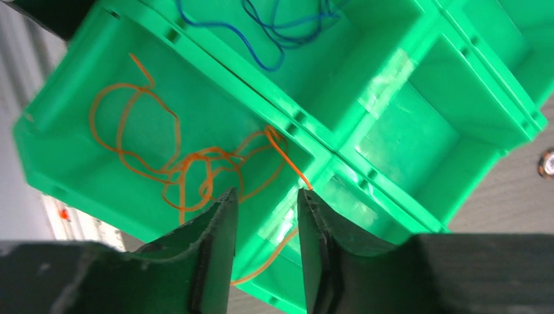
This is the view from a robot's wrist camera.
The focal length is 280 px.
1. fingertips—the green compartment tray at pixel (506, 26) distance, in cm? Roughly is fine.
32 centimeters
